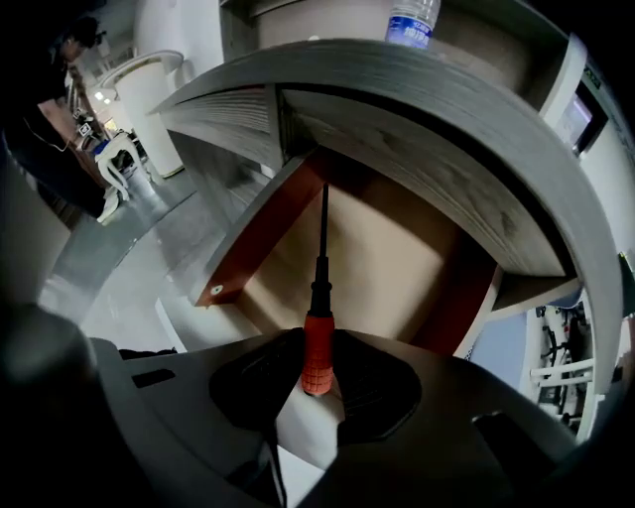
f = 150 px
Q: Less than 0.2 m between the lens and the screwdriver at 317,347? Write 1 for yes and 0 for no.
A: 1
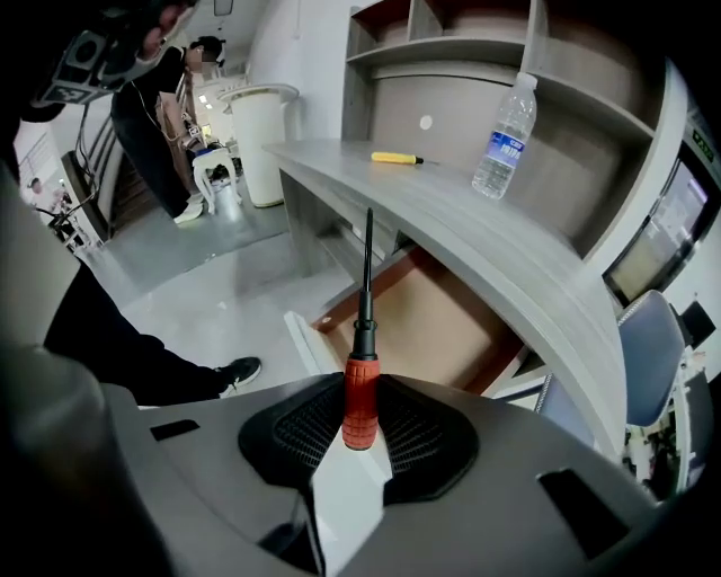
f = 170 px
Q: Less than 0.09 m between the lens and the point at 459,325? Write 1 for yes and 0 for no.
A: 0
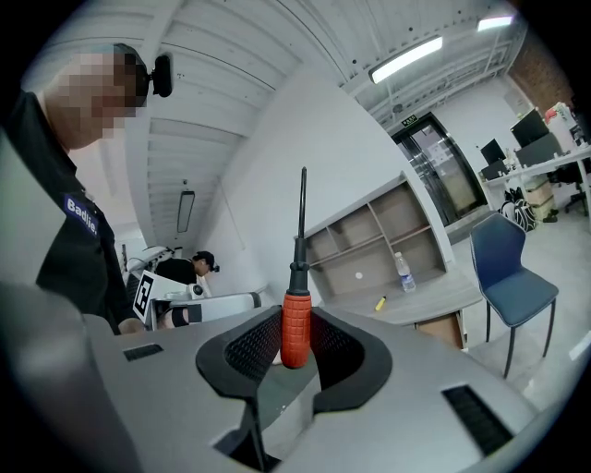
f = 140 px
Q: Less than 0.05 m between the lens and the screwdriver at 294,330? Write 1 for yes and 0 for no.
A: 0
